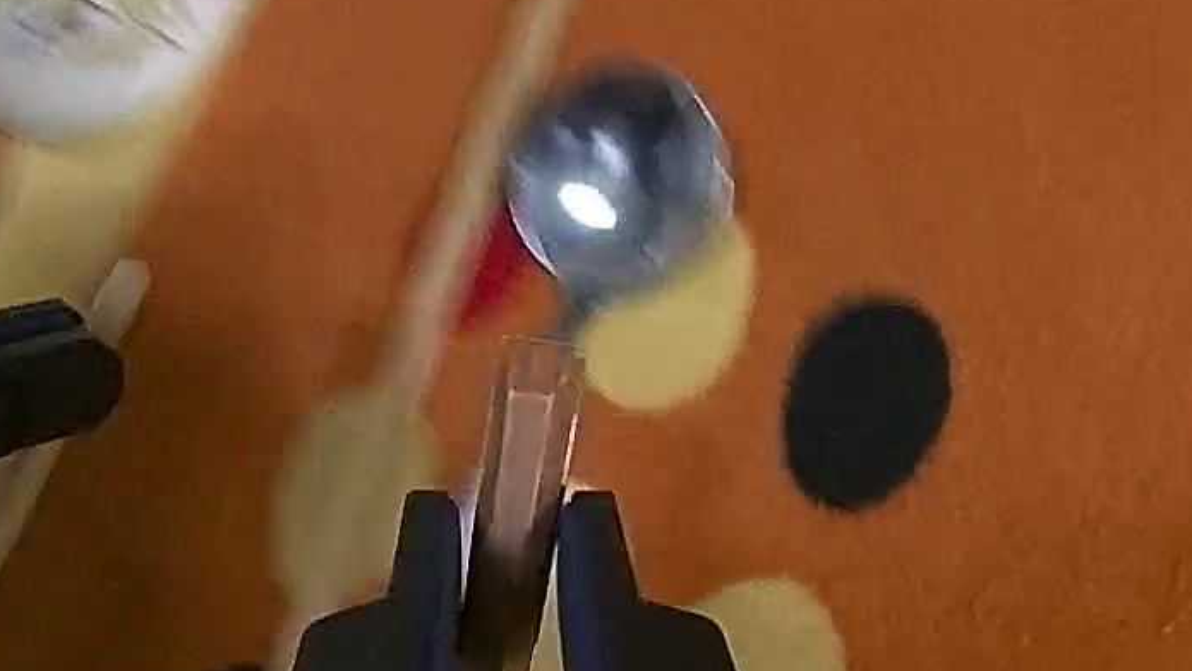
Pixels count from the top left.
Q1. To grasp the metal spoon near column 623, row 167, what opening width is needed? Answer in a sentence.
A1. That'd be about 3.9 centimetres.

